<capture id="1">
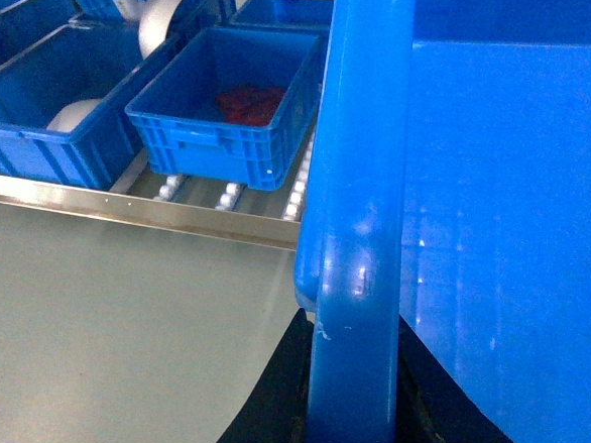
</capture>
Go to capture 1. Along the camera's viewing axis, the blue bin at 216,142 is 0.822 meters out.
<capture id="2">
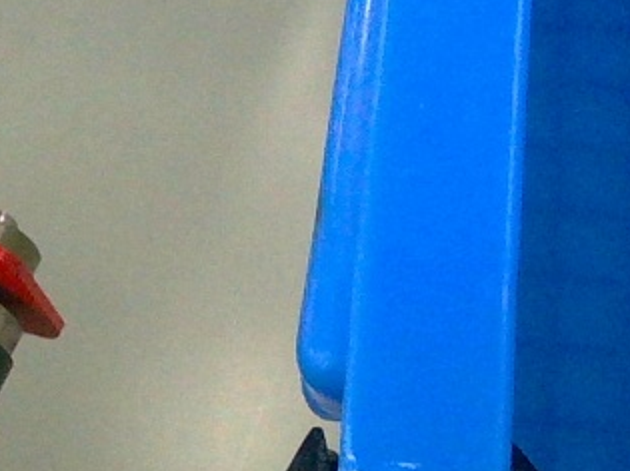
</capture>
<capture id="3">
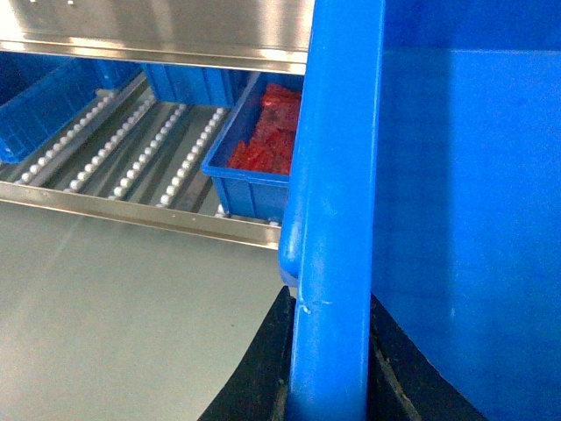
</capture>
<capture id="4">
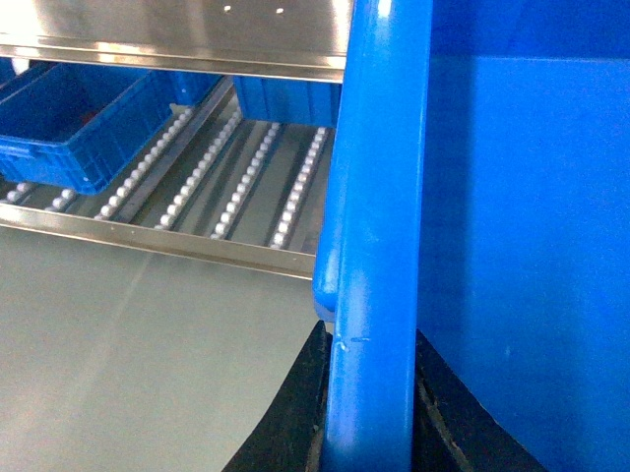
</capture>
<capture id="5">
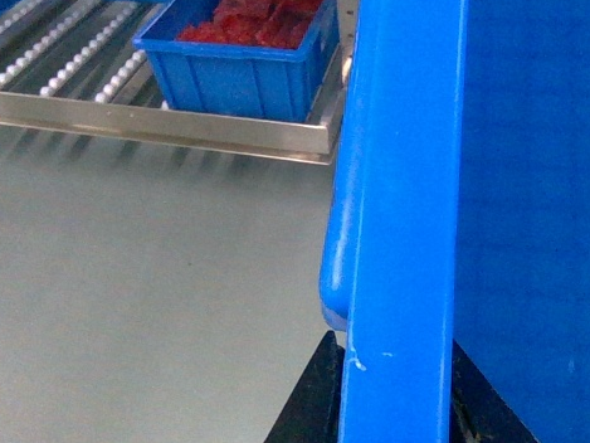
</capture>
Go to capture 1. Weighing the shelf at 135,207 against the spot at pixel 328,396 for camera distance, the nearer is the spot at pixel 328,396.
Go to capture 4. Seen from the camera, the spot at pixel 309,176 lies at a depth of 1.108 meters.
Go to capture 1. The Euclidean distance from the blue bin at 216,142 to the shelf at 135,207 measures 0.251 meters.
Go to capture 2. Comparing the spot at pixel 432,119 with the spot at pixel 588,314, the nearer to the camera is the spot at pixel 432,119.
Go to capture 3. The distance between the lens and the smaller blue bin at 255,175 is 0.791 meters.
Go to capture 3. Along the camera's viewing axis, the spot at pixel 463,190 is 0.243 meters out.
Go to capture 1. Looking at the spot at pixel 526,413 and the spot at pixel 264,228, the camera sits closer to the spot at pixel 526,413.
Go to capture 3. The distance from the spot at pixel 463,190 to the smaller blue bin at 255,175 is 0.586 meters.
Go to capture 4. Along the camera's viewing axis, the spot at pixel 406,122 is 0.081 meters out.
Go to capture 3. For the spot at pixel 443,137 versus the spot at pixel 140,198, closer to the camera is the spot at pixel 443,137.
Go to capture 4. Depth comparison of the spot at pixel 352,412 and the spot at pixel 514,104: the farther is the spot at pixel 514,104.
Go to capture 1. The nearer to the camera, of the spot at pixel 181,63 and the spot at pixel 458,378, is the spot at pixel 458,378.
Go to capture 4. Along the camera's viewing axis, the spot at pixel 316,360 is 0.079 meters out.
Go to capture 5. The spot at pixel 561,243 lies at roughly 0.227 meters from the camera.
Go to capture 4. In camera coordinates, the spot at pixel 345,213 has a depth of 0.078 meters.
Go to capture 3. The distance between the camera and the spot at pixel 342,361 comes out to 0.068 meters.
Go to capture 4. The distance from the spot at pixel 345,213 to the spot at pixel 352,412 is 0.036 meters.
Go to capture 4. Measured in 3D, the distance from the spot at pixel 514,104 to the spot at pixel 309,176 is 0.868 meters.
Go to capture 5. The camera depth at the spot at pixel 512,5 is 0.272 meters.
